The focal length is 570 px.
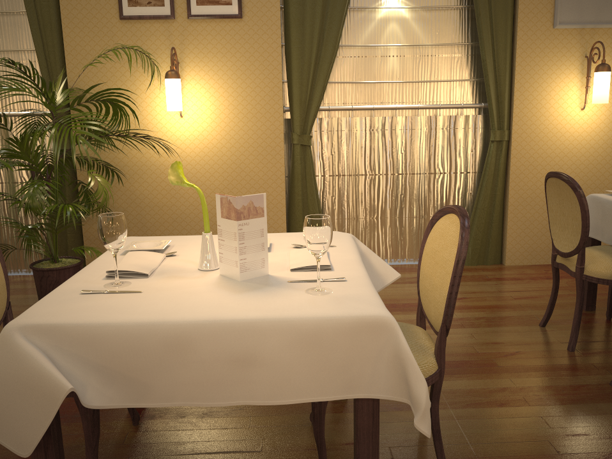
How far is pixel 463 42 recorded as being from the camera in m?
4.63

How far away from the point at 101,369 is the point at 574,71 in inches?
170

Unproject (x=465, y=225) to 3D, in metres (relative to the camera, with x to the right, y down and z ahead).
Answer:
(0.52, -0.01, 1.84)

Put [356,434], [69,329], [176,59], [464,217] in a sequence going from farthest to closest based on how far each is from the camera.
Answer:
1. [176,59]
2. [464,217]
3. [356,434]
4. [69,329]

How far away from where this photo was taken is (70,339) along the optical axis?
1484mm

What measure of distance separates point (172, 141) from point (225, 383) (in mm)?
3287

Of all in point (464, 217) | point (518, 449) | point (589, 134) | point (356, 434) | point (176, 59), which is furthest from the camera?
point (589, 134)

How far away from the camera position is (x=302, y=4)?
4.34 meters

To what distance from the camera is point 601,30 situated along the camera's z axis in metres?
4.42

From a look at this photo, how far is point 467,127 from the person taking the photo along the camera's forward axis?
4.73 m

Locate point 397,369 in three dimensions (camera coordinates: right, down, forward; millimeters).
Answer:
(245, 376, 1512)

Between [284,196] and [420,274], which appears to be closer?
[420,274]

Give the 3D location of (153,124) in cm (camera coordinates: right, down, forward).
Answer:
(-120, -83, 446)

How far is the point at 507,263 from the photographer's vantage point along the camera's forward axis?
15.6ft

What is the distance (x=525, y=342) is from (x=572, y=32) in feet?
8.68

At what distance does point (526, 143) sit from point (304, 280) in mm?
3412

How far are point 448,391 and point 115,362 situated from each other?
1679 mm

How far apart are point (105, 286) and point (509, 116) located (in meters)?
3.75

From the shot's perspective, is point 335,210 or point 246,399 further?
point 335,210

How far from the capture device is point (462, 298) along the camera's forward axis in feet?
13.0

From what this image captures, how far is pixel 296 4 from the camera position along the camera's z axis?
4331 mm

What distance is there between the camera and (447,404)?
2.52m

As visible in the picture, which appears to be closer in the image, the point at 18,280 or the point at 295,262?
the point at 295,262
